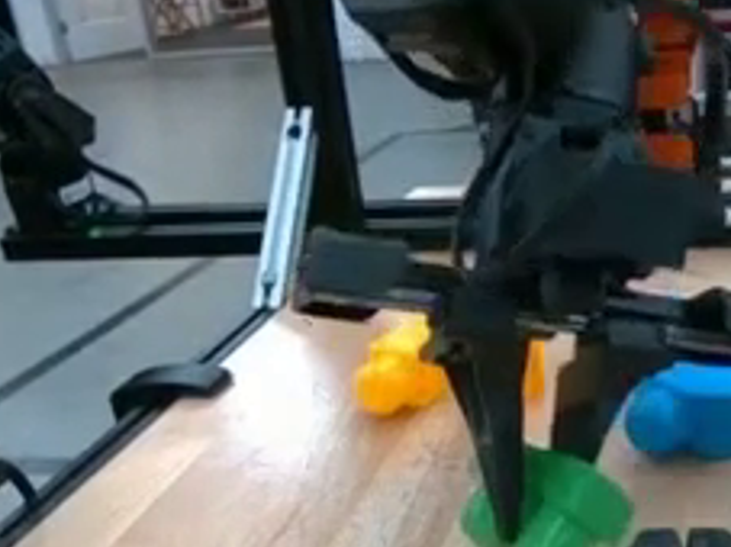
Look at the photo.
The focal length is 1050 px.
Out of point (417,509) and point (516,130), closest to the camera is point (516,130).
Point (536,242) is at a depth of 13.2 in.
Of point (165,236) and point (590,493), the one farther from the camera is point (165,236).
The distance from the camera to point (294,194) exceeds that to point (516,313) by 15.9 in.
Point (165,236) and point (590,493) are 22.7 in apart.
